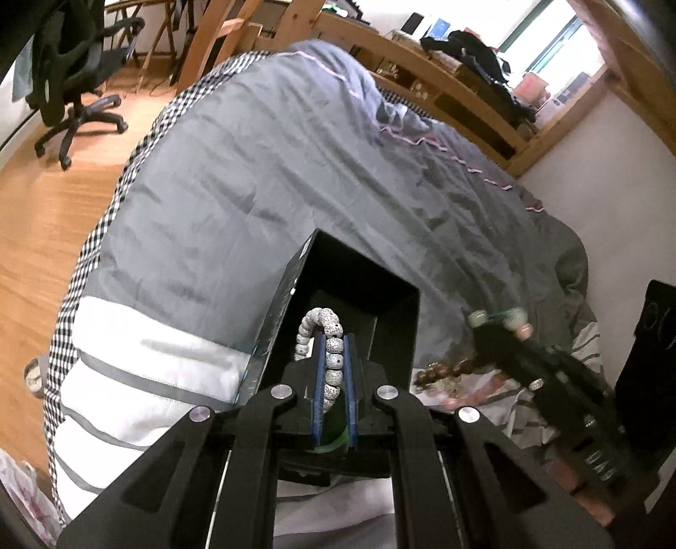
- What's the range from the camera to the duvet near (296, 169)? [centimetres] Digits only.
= 28.3
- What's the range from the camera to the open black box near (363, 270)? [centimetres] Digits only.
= 23.5
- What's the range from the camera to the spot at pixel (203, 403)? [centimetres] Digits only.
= 15.3
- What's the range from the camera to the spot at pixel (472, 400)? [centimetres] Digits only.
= 12.2
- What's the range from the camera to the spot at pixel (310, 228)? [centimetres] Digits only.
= 27.6
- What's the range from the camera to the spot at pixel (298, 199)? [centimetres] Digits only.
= 27.6
